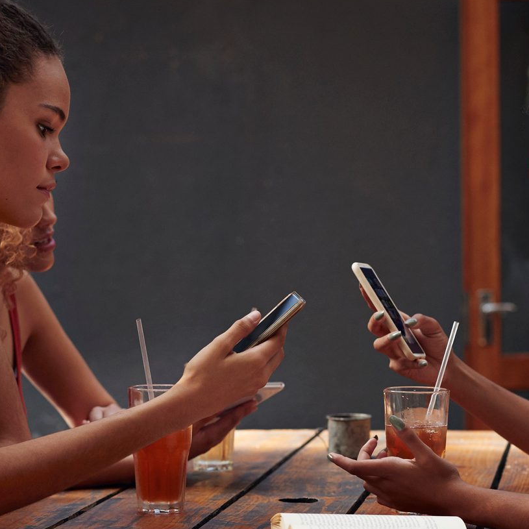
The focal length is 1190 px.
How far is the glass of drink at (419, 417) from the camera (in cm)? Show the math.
Endpoints: (410, 386), (410, 459)
Real size ≈ 11.4 cm
Size in the image = 459 − 386 = 73 px
Distance = focal length × real size / size in the image = 1190 × 11.4 / 73 = 185.8 cm
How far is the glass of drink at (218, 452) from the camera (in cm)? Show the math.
Endpoints: (191, 460), (232, 460)
Real size ≈ 7.5 cm
Size in the image = 232 − 191 = 41 px
Distance = focal length × real size / size in the image = 1190 × 7.5 / 41 = 217.7 cm
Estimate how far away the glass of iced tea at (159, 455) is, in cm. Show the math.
Endpoints: (157, 384), (167, 513)
Real size ≈ 19.0 cm
Size in the image = √((167 − 157)² + (513 − 384)²) = 129 px
Distance = focal length × real size / size in the image = 1190 × 19.0 / 129 = 175.3 cm
